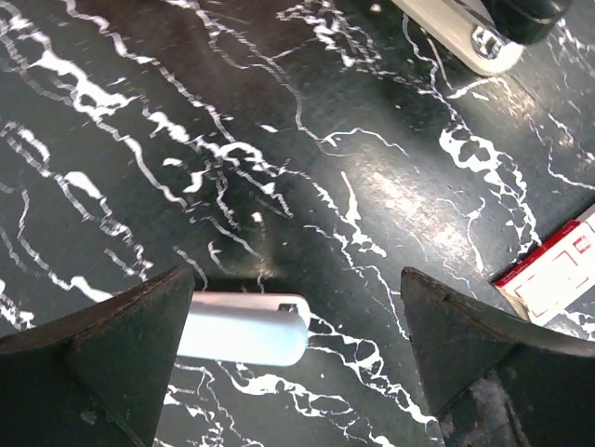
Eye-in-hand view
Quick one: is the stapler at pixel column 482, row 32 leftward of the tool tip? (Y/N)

N

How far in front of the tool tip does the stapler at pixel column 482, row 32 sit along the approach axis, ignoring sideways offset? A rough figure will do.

16 cm forward.

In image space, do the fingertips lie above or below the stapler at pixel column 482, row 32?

Below.

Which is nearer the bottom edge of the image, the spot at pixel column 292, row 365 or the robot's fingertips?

The spot at pixel column 292, row 365.

